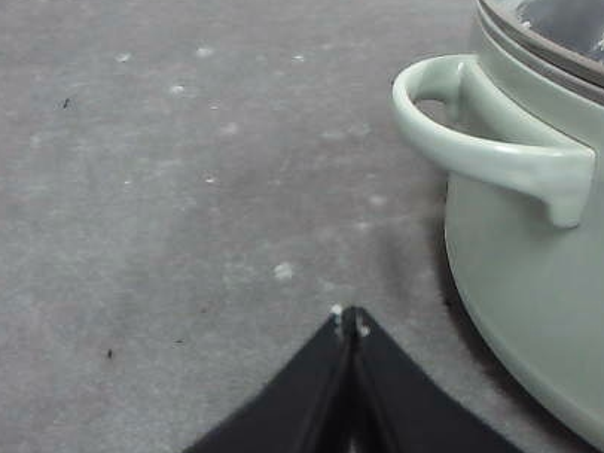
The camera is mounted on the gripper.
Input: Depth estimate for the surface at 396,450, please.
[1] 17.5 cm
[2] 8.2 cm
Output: [2]
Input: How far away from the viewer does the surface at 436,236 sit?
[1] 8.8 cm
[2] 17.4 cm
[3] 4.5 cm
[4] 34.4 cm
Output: [4]
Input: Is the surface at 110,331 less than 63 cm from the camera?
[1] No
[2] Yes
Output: [2]
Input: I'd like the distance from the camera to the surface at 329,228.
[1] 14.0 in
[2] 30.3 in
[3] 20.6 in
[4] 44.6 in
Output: [1]
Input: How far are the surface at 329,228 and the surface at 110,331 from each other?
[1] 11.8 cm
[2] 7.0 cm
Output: [1]
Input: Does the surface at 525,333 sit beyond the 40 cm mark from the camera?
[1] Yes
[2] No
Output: [2]
